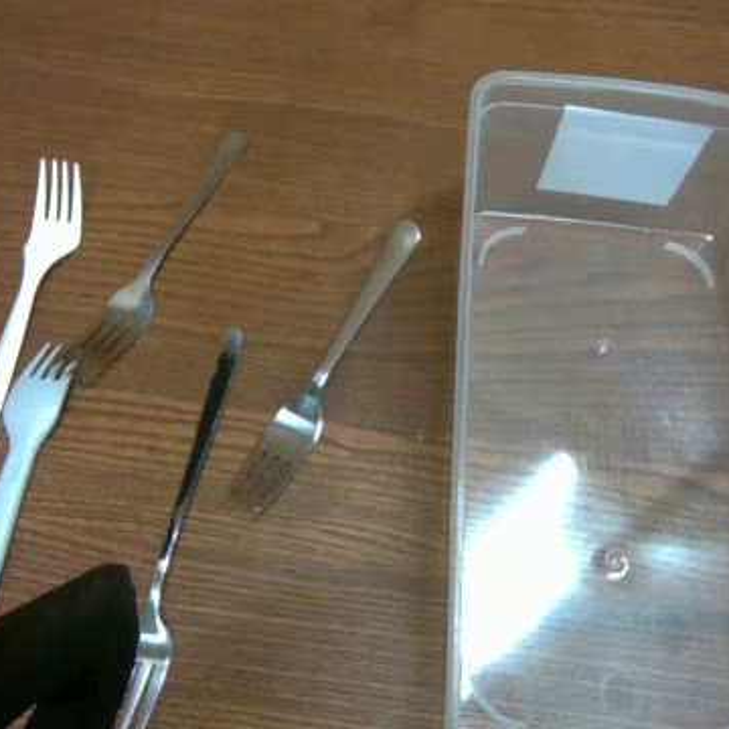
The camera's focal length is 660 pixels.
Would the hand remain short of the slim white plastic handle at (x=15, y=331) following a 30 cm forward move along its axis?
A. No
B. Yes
A.
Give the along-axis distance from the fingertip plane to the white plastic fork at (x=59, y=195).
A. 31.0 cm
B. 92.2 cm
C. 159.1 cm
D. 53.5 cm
A.
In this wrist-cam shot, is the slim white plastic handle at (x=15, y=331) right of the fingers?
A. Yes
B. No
B.
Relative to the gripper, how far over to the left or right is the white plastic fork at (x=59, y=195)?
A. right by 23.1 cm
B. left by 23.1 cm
B.
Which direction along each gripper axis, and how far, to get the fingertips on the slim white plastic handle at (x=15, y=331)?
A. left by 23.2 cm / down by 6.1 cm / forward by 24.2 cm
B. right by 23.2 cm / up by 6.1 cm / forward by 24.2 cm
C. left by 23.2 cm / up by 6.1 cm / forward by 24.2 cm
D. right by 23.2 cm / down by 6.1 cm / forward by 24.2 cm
A.
